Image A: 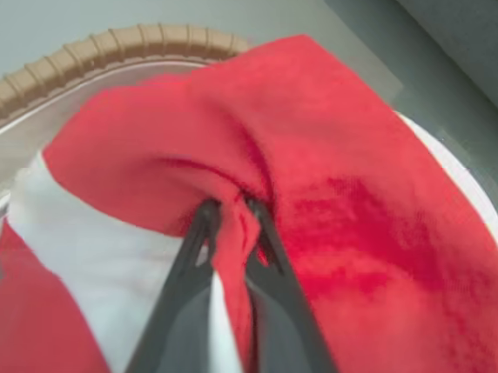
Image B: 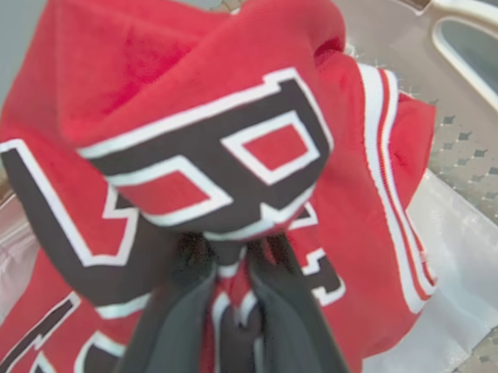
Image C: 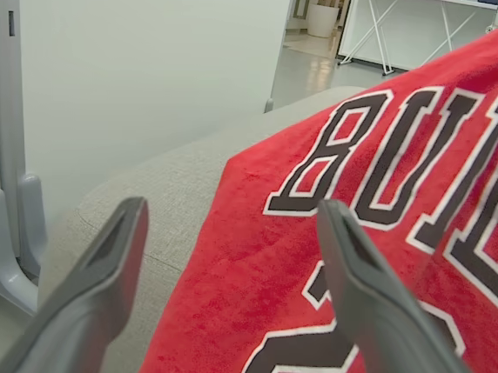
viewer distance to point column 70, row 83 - 0.704 m
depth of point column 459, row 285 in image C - 0.137 m
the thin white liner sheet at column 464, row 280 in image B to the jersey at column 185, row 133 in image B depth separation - 0.183 m
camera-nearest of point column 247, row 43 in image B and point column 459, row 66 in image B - point column 247, row 43 in image B
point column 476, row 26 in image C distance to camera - 3.379 m
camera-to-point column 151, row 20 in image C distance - 0.831 m
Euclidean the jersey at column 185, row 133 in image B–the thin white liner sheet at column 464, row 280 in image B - 0.235 m
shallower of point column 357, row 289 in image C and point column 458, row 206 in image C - point column 357, row 289 in image C
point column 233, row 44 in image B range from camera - 0.073 m
